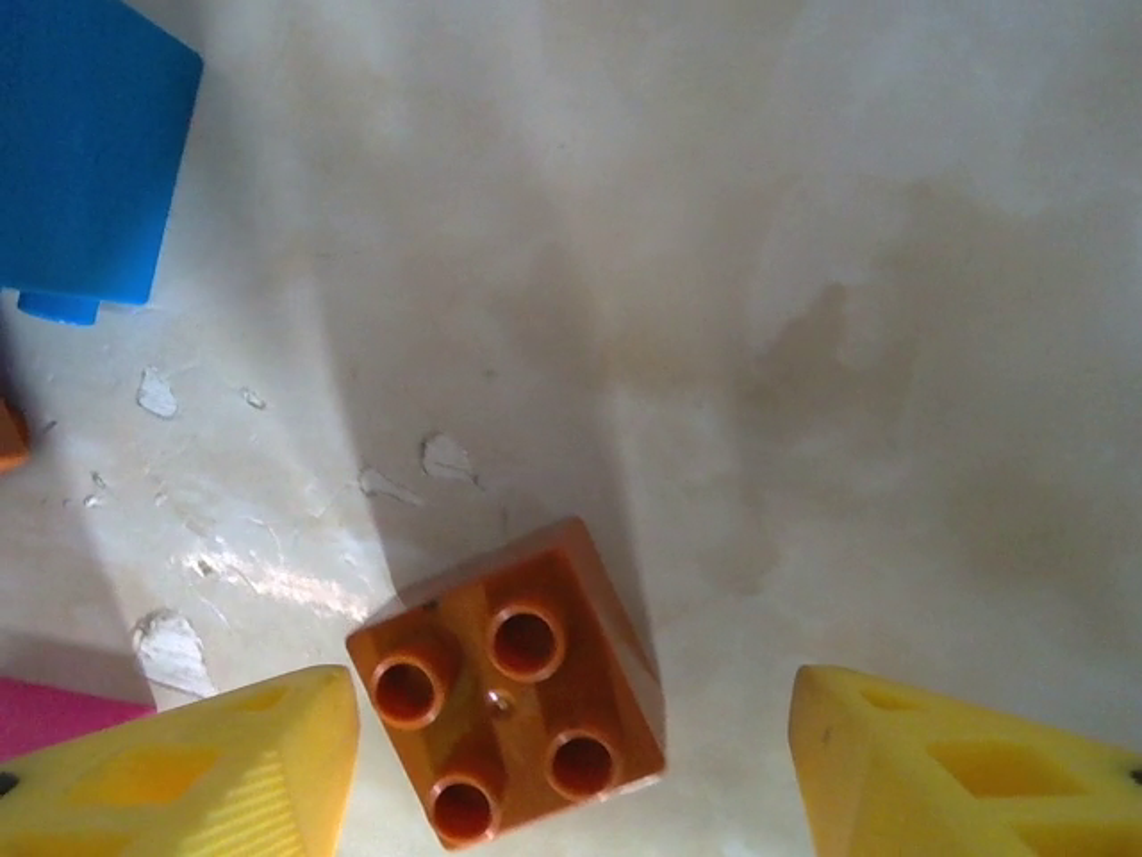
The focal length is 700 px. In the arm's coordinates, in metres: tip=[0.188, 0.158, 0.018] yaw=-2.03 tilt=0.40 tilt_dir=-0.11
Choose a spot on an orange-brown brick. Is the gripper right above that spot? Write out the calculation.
Orange-brown brick: at (513, 686)
Spot straight below the gripper: (576, 701)
Gap right in the image ≈ -0.007 m
Gap up in the image ≈ 0.005 m
Image right, in the arm's axes = (cos(yaw), sin(yaw)) = (cos(-2.03), sin(-2.03)) = (-0.443, -0.896)
Image up, in the arm's axes = (-sin(yaw), cos(yaw)) = (0.896, -0.443)
Move = gap right * image right + gap up * image up = -0.007 * (-0.443, -0.896) + 0.005 * (0.896, -0.443) = (0.008, 0.004) m
New position = tip + move = (0.188, 0.158) + (0.008, 0.004) = (0.196, 0.162) m
Distance to move = sqrt(0.008^2 + 0.004^2) = 0.009 m
Lined up (within 0.02 m)? 0.009 < 0.02, so yes
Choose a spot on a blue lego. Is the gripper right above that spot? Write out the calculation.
Blue lego: at (97, 84)
Spot straight below the gripper: (576, 701)
Gap right in the image ≈ -0.058 m
Gap up in the image ≈ 0.079 m
Image right, in the arm's axes = (cos(yaw), sin(yaw)) = (cos(-2.03), sin(-2.03)) = (-0.443, -0.896)
Image up, in the arm's axes = (-sin(yaw), cos(yaw)) = (0.896, -0.443)
Move = gap right * image right + gap up * image up = -0.058 * (-0.443, -0.896) + 0.079 * (0.896, -0.443) = (0.096, 0.017) m
New position = tip + move = (0.188, 0.158) + (0.096, 0.017) = (0.284, 0.175) m
Distance to move = sqrt(0.096^2 + 0.017^2) = 0.097 m
Lined up (within 0.02 m)? 0.097 >= 0.02, so no
